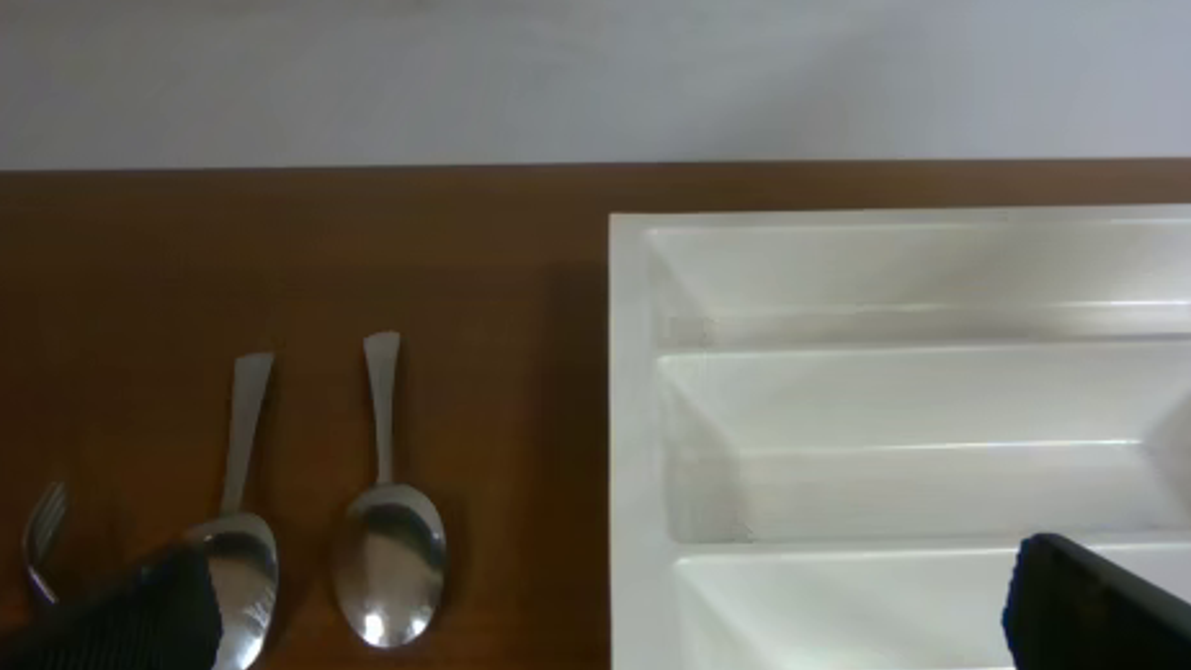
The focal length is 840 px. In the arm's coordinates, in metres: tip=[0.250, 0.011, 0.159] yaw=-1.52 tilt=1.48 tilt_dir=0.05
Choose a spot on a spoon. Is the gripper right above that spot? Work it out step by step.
Spoon: pixel (390, 542)
Where the gripper would land: below the picture
Offset right in the picture ~ -0.086 m
Offset up in the picture ~ 0.146 m
Picture right, in the arm's axes = (cos(yaw), sin(yaw)) = (cos(-1.52), sin(-1.52)) = (0.051, -0.999)
Picture up, in the arm's axes = (-sin(yaw), cos(yaw)) = (0.999, 0.051)
Move = offset right * picture right + offset up * picture up = -0.086 * (0.051, -0.999) + 0.146 * (0.999, 0.051) = (0.141, 0.093) m
Target = tip + move = (0.250, 0.011) + (0.141, 0.093) = (0.391, 0.104) m
Length of the move = sqrt(0.141**2 + 0.093**2) = 0.169 m
Lined up (within 0.02 m)? 0.169 >= 0.02, so no
